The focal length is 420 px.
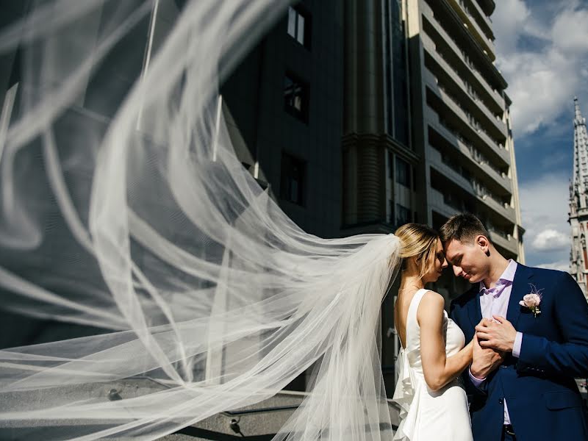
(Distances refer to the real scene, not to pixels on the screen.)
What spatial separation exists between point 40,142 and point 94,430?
3670 millimetres

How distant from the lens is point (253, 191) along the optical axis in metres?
6.30

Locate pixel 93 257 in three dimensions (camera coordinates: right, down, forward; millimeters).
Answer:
(-2352, 437, 4977)

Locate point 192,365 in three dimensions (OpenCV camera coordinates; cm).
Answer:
(-93, 133, 386)

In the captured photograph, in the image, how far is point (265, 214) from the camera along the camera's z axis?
18.7 feet

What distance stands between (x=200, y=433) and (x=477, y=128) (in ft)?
113

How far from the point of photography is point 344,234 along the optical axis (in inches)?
746

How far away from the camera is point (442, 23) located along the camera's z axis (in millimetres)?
32470

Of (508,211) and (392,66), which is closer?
(392,66)

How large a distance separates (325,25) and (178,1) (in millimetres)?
5988

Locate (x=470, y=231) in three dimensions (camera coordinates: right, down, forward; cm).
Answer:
(118, 8, 275)

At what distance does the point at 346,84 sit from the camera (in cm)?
2347

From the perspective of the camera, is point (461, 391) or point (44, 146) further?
point (44, 146)

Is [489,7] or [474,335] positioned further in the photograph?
[489,7]

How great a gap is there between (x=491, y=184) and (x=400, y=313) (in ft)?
117

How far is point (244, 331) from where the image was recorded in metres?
3.87

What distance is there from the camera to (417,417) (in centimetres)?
266

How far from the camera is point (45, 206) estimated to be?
15.9ft

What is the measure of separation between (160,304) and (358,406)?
3.13 meters

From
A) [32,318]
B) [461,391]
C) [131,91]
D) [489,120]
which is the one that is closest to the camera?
[461,391]

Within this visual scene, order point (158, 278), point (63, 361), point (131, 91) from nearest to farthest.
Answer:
point (63, 361) → point (158, 278) → point (131, 91)

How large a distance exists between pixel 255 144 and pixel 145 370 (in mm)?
7429

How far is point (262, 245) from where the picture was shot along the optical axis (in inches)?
215
